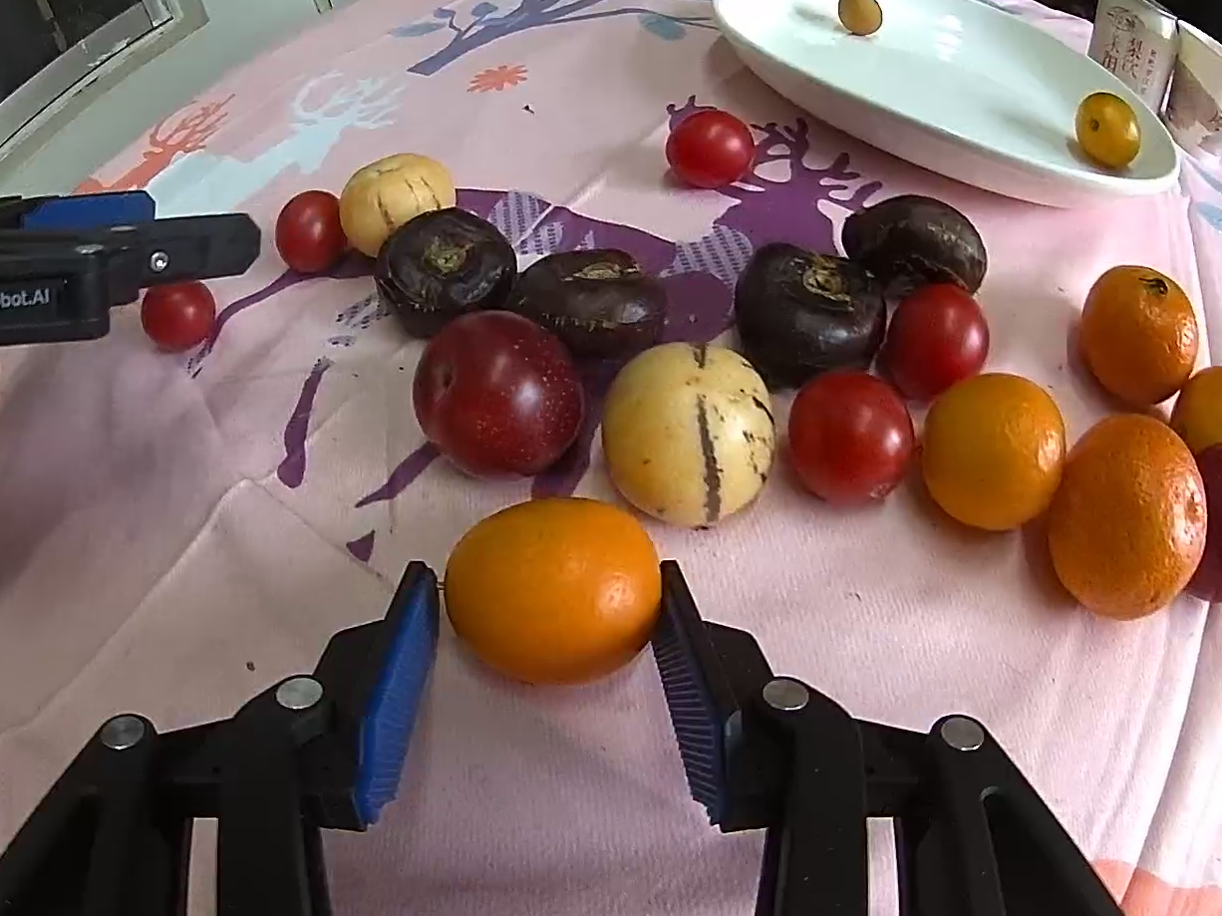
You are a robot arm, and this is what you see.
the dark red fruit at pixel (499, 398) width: 4.0cm
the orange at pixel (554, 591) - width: 3.9cm
